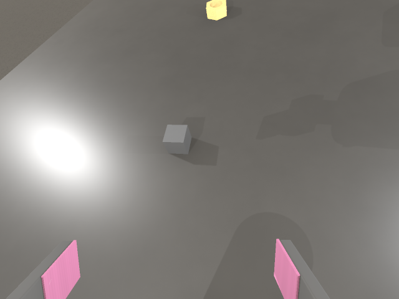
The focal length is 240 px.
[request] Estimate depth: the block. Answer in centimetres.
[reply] Roughly 29.9 centimeters from the viewpoint.
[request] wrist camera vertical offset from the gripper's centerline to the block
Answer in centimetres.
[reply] Shift 2.8 centimeters up to line up.
